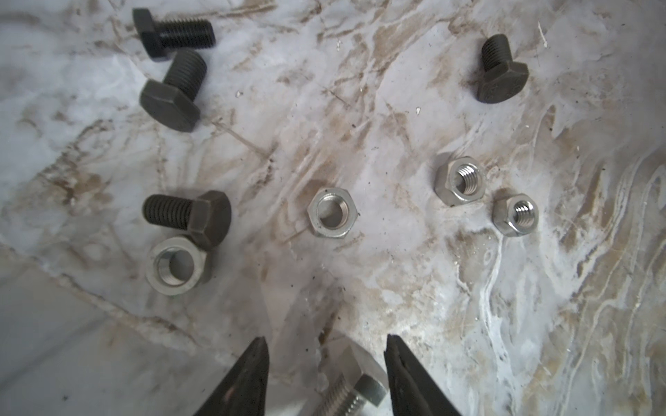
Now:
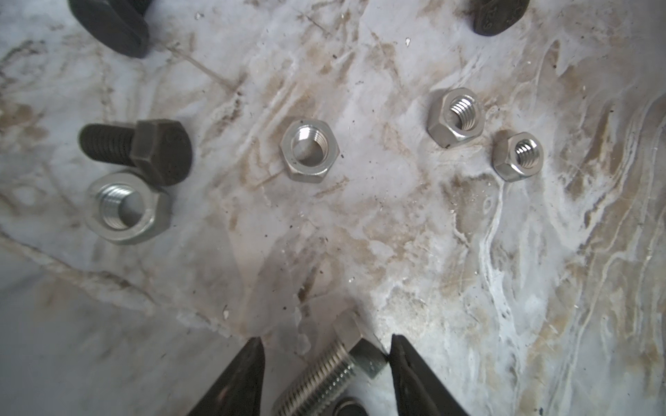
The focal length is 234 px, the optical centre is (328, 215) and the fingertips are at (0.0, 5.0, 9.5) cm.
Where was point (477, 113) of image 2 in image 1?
[479, 180]
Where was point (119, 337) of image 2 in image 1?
[166, 374]
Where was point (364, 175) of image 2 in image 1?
[378, 231]
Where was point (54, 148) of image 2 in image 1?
[117, 211]
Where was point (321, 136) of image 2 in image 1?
[343, 203]
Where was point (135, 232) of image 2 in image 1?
[186, 288]
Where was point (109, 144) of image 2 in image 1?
[168, 214]
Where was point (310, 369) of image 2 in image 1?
[325, 401]
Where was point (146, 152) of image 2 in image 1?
[201, 226]
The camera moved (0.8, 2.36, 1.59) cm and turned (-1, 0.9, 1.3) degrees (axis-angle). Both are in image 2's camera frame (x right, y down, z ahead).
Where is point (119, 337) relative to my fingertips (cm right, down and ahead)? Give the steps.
Match in image 1: (166, 374)
Lens distortion: small
Without the rotation = (166, 374) rotated by (1, -0.9, -1.3) degrees = (166, 373)
Parallax in x = 166 - 119 = 47 px
Pixels from centre = 166 - 328 = -162 px
Depth = (focal length * move right - pixels from centre * move ahead) / parallax = (234 * 0.8 - (-162) * 1.59) / 47 = (187.2 - (-257.58)) / 47 = 444.78 / 47 = 9.5 cm
Right of the camera ≈ -8.5 cm
Down from the camera ≈ 4.6 cm
From the fingertips = (right, down, depth) - fingertips = (-8.5, 4.6, 9.5) - (0.0, 5.0, 9.5) = (-8.5, -0.4, 0.0) cm
Would the fingertips close on that exact spot? no
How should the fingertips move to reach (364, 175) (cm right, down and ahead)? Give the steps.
Match in image 1: (378, 231)
Lens distortion: small, but non-square pixels can throw off triangulation
Estimated depth ≈ 11.4 cm
Right of the camera ≈ 1.7 cm
Down from the camera ≈ -1.8 cm
From the fingertips = (right, down, depth) - fingertips = (1.7, -1.8, 11.4) - (0.0, 5.0, 9.5) = (1.7, -6.8, 1.9) cm
Would the fingertips close on that exact spot? no
